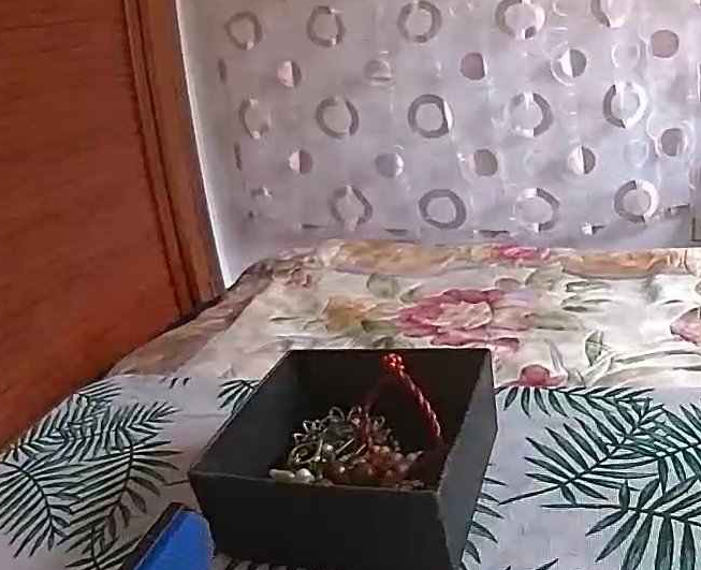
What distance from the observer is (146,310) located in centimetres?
139.5

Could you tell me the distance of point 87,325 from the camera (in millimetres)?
1216

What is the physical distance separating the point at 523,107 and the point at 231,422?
1882 millimetres

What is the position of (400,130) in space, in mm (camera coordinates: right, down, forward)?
(158, -517, 2172)

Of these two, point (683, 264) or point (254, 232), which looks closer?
point (683, 264)

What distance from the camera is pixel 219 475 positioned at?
0.965 feet

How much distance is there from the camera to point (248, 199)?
2448 mm

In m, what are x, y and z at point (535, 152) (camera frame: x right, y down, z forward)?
(0.583, -0.432, 2.046)

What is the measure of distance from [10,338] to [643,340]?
1.071m

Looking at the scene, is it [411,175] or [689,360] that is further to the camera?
[411,175]

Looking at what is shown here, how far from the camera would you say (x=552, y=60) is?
192.0cm

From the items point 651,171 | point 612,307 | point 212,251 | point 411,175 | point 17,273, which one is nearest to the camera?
point 17,273

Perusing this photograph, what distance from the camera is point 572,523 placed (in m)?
0.293

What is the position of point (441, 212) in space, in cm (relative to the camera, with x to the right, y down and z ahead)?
(30.6, -24.8, 222.4)

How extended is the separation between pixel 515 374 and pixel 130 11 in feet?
3.557

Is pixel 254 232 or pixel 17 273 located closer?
pixel 17 273

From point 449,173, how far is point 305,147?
520mm

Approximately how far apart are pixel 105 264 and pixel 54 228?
15.9cm

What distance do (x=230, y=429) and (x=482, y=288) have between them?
1.061 m

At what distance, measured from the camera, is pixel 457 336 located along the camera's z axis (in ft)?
3.748

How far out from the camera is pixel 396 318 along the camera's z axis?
49.66 inches

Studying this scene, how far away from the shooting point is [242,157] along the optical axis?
2.396 metres

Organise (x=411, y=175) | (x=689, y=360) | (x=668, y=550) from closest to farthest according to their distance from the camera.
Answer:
(x=668, y=550) < (x=689, y=360) < (x=411, y=175)
